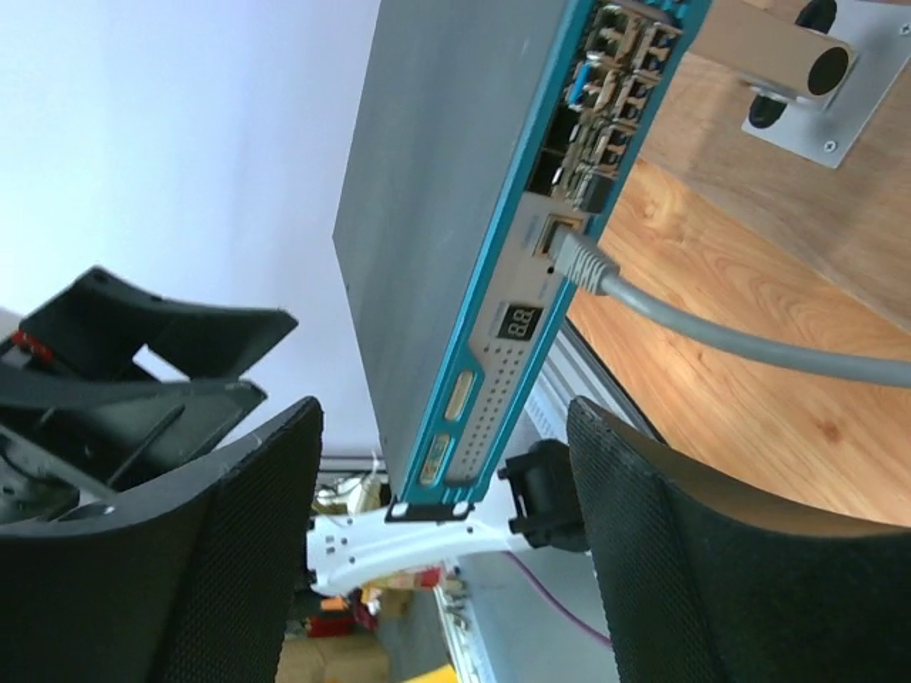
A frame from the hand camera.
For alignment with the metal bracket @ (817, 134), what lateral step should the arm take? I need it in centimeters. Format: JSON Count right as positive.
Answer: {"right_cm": 27.0}
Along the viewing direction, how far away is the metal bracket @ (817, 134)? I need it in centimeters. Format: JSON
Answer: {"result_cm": 39.7}
